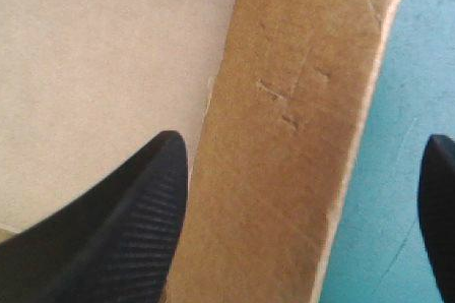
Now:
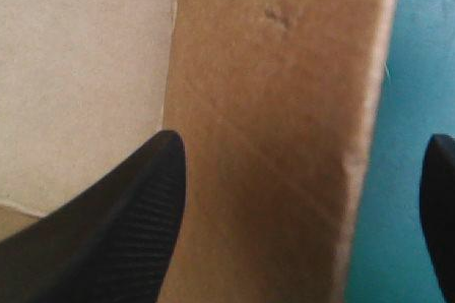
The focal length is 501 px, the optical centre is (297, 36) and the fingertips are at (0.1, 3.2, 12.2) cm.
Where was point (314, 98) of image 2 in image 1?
[311, 175]
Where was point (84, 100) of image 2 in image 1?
[117, 158]
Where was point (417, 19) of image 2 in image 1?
[380, 117]
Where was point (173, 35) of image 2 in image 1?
[205, 117]
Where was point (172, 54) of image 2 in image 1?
[203, 131]
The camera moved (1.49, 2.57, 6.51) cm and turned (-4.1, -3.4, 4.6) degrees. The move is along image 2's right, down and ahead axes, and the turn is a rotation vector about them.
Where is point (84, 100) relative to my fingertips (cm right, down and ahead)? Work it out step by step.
Match in image 1: (117, 158)
Lens distortion: small
Corrected for the turn = (117, 158) rotated by (4.1, 3.4, -4.6) degrees = (161, 131)
Parallax in x = 161 - 84 = 77 px
Pixels from centre = 161 - 297 = -136 px
Depth = (focal length · move right - pixels from centre · move ahead) / parallax = (501 · 1.49 - (-136) · 6.51) / 77 = (746.49 - (-885.36)) / 77 = 1631.85 / 77 = 21.2 cm
Right of the camera = (x - centre x) · depth / focal length = (84 - 297) · 21.2 / 501 = -9.0 cm
Down from the camera = (y - centre y) · depth / focal length = (100 - 36) · 21.2 / 501 = 2.7 cm
From the fingertips = (right, down, depth) - fingertips = (-9.0, 2.7, 21.2) - (0.1, 3.2, 12.2) = (-9.1, -0.5, 9.0) cm
Between the fingers? no
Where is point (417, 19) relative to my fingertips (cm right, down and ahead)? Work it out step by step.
Match in image 1: (380, 117)
Lens distortion: small
Corrected for the turn = (380, 117) rotated by (4.1, 3.4, -4.6) degrees = (415, 73)
Parallax in y = 73 - 19 = 54 px
Pixels from centre = 73 - 36 = 37 px
Depth = (focal length · move down - pixels from centre · move ahead) / parallax = (501 · 2.57 - 37 · 6.51) / 54 = (1287.57 - 240.87) / 54 = 1046.7 / 54 = 19.4 cm
Right of the camera = (x - centre x) · depth / focal length = (417 - 297) · 19.4 / 501 = 4.6 cm
Down from the camera = (y - centre y) · depth / focal length = (19 - 36) · 19.4 / 501 = -0.7 cm
From the fingertips = (right, down, depth) - fingertips = (4.6, -0.7, 19.4) - (0.1, 3.2, 12.2) = (4.5, -3.9, 7.2) cm
Between the fingers? no
